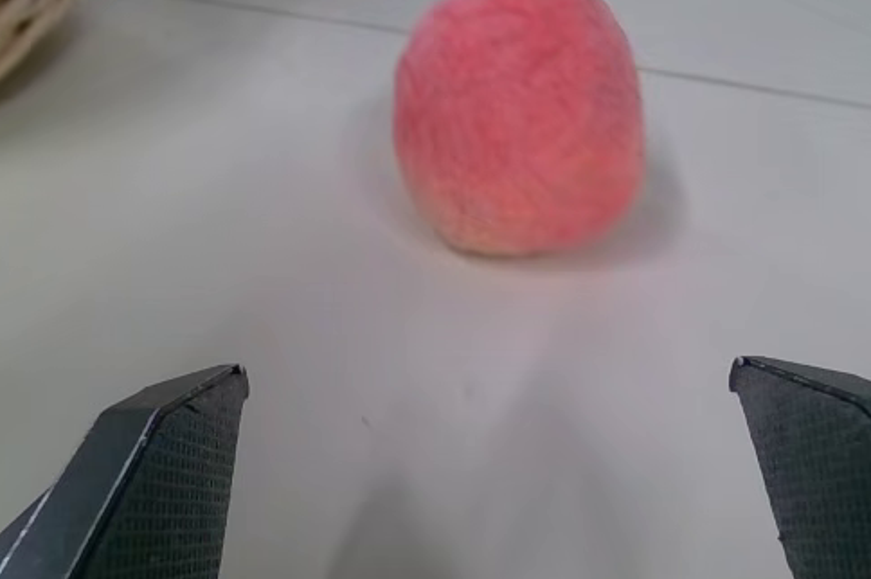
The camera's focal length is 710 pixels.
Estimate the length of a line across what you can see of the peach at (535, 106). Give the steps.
Actual span ≈ 6.1 cm
Edge pixels: (393, 106), (641, 106)
Apparent span = 641 − 393 = 248 px
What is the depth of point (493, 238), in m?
0.180
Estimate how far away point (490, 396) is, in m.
0.155
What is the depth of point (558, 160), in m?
0.165
